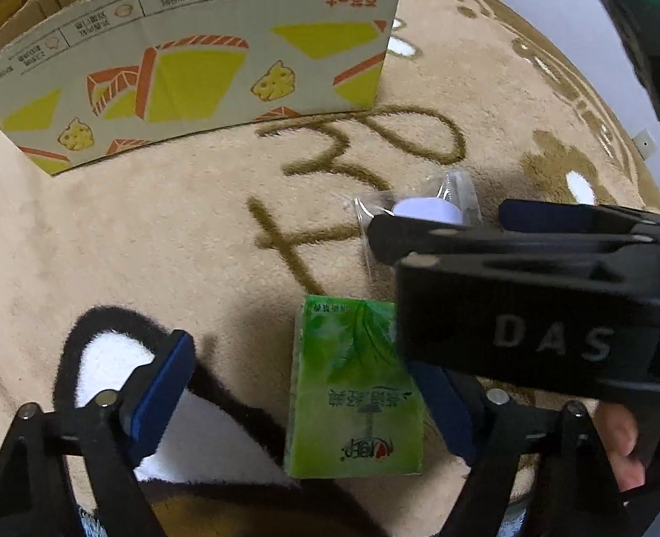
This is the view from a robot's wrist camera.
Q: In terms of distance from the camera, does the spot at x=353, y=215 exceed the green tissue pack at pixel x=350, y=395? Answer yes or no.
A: Yes
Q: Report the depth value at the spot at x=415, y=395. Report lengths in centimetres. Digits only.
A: 10.8
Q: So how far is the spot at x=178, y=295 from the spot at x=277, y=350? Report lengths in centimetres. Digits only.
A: 5.6
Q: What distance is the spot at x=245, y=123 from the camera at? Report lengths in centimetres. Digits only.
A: 16.7
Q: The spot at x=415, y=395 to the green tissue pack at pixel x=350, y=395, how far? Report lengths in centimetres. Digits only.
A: 2.5
